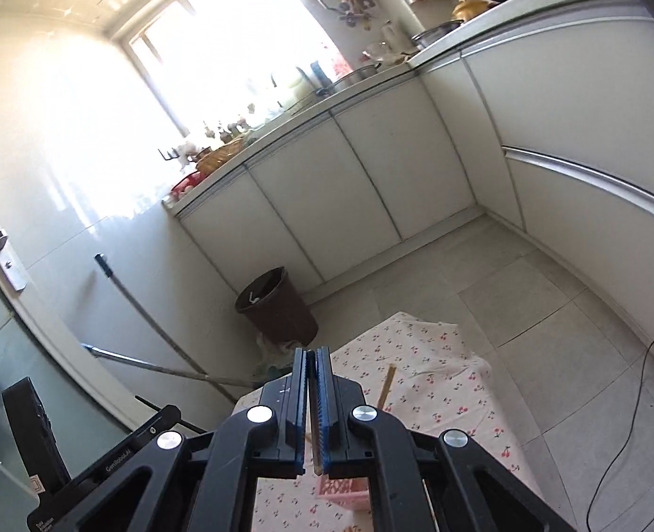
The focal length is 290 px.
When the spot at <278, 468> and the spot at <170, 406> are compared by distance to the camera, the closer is the spot at <278, 468>.
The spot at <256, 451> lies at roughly 62 millimeters from the camera.
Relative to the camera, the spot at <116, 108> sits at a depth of 1029 millimeters.
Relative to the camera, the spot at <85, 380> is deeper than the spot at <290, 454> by 334 millimeters.
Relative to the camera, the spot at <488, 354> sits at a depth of 690 millimeters.
